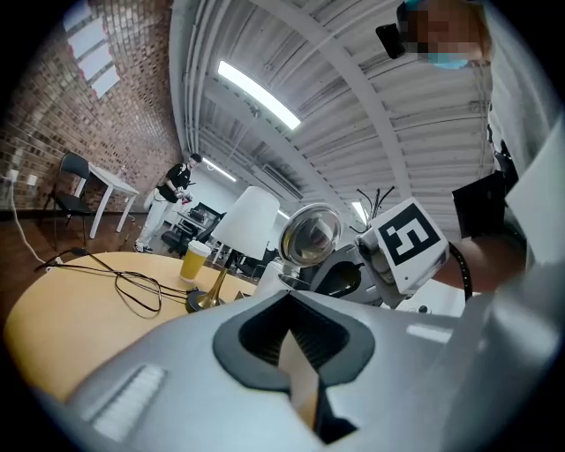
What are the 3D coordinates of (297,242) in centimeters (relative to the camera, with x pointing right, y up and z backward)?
(2.1, -2.8, -21.2)

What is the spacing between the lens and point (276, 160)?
3.04 meters

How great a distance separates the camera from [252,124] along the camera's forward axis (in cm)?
192.3

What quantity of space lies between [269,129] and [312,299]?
2.66 metres

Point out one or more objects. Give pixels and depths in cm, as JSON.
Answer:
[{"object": "teapot", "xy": [309, 236], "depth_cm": 21.6}]

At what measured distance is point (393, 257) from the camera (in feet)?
0.36

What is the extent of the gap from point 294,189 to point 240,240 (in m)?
3.40

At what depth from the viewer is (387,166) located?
5.977 ft

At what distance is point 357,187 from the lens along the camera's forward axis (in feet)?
8.76

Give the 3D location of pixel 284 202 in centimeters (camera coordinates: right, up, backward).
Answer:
(-1.2, 75.0, -447.5)

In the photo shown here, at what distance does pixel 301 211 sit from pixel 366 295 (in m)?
0.14

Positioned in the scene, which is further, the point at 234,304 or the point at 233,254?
the point at 233,254

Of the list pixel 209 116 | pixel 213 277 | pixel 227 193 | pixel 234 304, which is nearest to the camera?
pixel 234 304

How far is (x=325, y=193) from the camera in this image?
3.01 metres

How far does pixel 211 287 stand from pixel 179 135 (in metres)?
3.91

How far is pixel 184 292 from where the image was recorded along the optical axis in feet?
1.07

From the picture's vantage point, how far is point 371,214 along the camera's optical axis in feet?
2.83

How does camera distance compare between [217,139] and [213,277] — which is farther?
[217,139]
